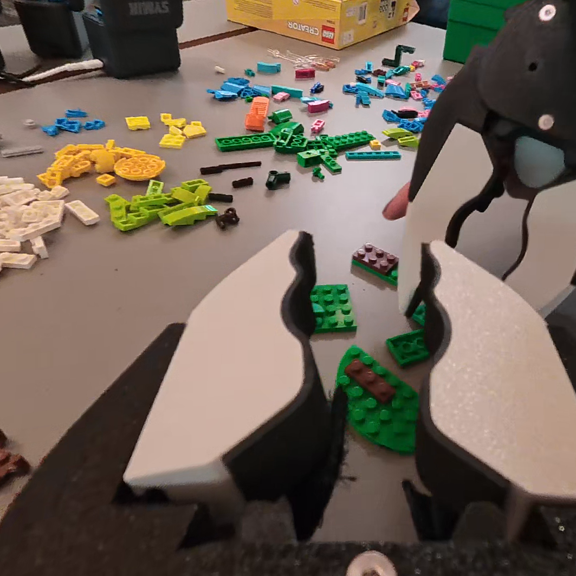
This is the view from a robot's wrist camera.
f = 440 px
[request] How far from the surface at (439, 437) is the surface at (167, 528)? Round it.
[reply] About 0.04 metres, straight-line.
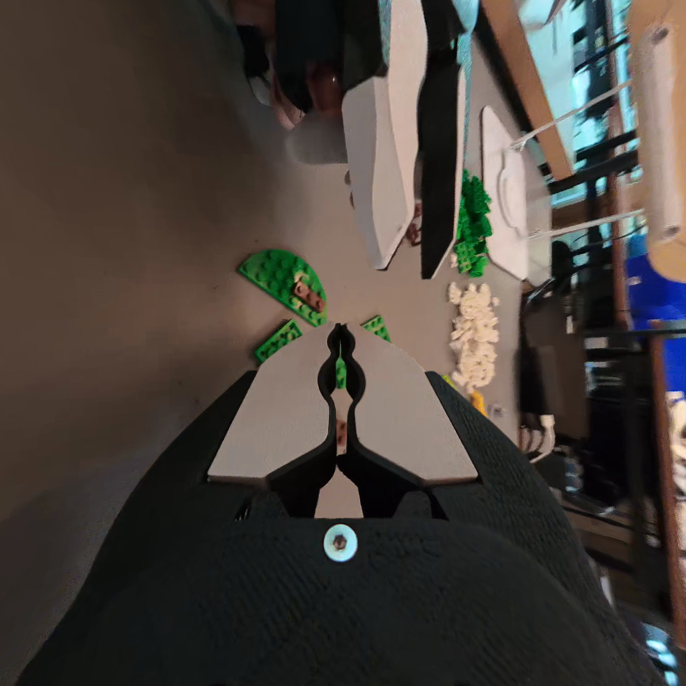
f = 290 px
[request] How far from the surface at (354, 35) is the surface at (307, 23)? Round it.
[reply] About 0.02 metres, straight-line.
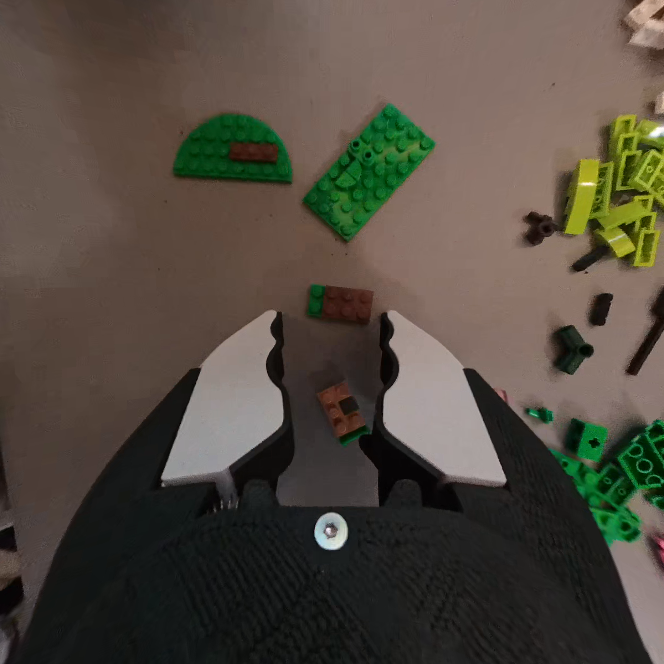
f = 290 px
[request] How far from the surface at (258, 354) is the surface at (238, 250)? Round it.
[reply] About 0.08 metres, straight-line.
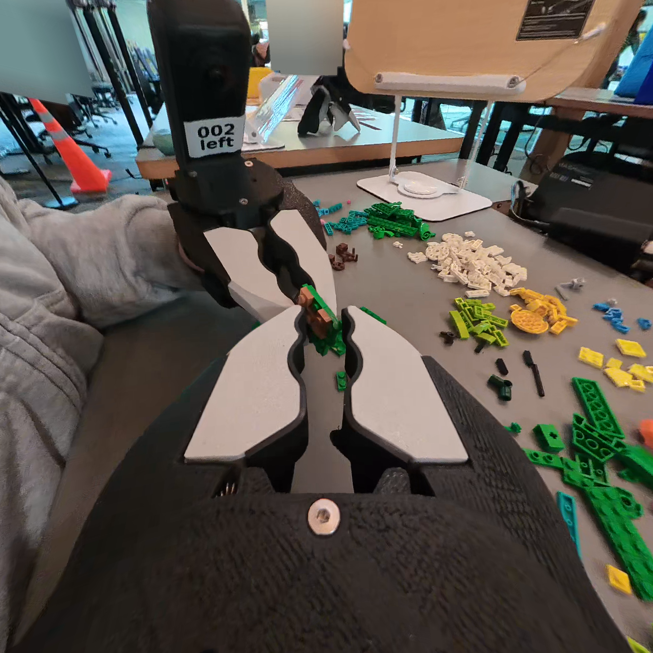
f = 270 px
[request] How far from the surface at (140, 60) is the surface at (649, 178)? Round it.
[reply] About 5.11 metres, straight-line.
